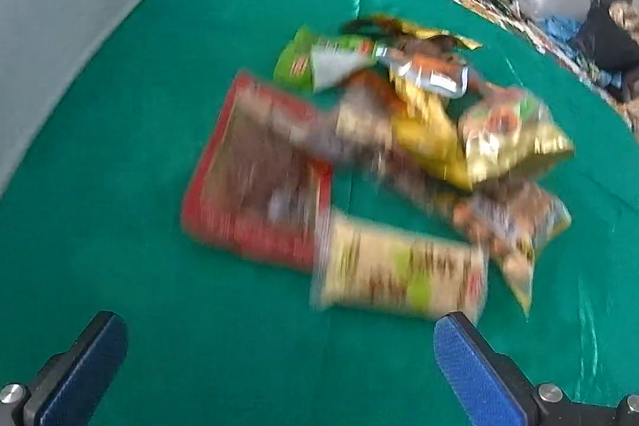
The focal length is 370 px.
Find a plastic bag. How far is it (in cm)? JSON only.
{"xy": [367, 263], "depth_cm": 16.9}
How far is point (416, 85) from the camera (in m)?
0.243
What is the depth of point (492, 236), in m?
0.201
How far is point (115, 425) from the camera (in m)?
0.124
